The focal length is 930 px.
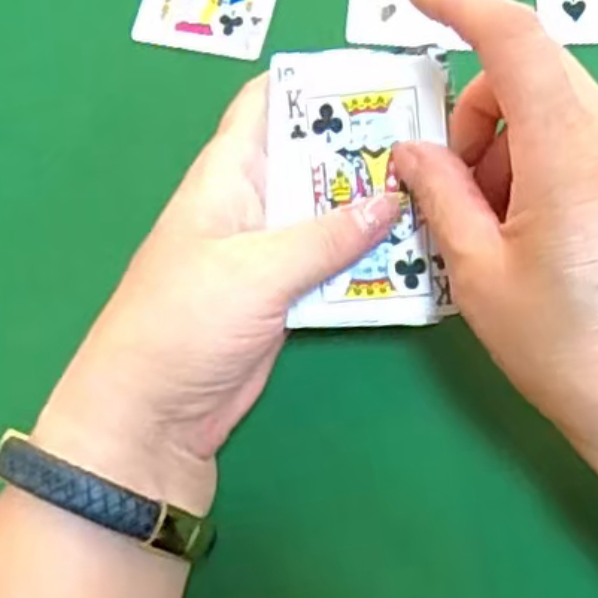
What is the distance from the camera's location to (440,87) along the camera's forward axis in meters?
0.309

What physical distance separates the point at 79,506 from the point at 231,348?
6.2cm

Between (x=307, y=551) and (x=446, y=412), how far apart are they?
0.069 meters

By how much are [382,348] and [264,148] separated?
0.273 ft

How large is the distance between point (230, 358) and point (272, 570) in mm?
90

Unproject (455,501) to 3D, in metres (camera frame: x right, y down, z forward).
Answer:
(0.056, 0.072, 0.327)

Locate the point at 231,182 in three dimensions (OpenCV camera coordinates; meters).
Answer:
(-0.022, -0.038, 0.304)

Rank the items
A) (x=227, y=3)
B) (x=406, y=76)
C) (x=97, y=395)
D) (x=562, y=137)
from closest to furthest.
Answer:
1. (x=562, y=137)
2. (x=97, y=395)
3. (x=406, y=76)
4. (x=227, y=3)

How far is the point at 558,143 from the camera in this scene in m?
0.247

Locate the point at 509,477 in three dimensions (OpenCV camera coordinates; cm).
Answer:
(7.5, 6.4, 32.7)

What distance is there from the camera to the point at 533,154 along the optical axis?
0.825 feet

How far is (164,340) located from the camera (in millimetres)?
279

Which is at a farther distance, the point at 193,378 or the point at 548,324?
the point at 193,378

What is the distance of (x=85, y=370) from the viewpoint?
11.33 inches

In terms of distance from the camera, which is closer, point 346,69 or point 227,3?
point 346,69

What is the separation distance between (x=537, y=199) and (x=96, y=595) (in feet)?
0.556

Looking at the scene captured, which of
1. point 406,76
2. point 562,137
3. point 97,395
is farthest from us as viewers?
point 406,76

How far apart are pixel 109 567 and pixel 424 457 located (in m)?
0.115

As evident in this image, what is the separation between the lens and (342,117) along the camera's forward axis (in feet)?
1.049

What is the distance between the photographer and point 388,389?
33.5cm

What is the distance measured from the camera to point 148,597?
11.45 inches

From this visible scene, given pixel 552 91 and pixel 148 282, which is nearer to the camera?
pixel 552 91

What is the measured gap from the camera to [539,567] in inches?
12.54
